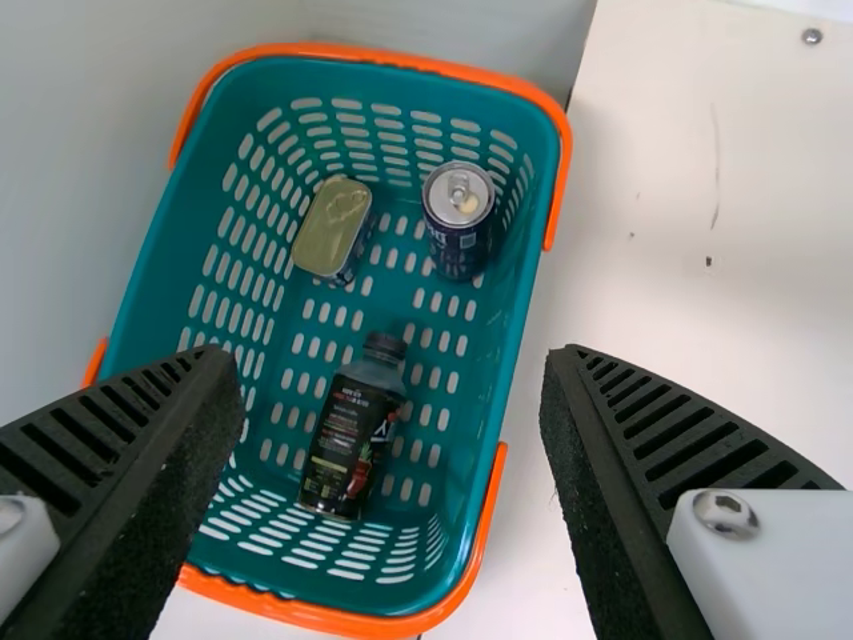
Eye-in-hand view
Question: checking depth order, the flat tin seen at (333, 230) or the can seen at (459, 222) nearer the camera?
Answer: The can

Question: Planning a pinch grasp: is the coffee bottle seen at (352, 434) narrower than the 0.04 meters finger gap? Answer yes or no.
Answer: No

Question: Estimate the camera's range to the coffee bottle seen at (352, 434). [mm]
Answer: 441 millimeters

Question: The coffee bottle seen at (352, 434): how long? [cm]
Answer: 16.0 centimeters

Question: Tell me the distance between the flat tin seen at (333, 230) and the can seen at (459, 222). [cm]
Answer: 16.4 centimeters

